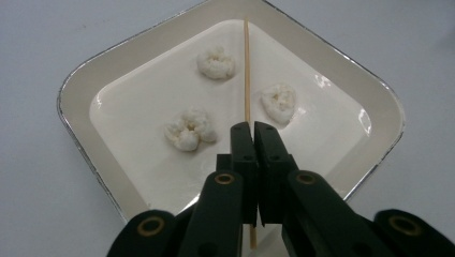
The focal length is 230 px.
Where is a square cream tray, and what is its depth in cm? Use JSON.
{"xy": [133, 87], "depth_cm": 15.0}
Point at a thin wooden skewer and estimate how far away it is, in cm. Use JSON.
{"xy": [253, 240], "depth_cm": 10.3}
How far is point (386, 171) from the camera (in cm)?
12.8
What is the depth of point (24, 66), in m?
0.16
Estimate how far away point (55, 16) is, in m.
0.18
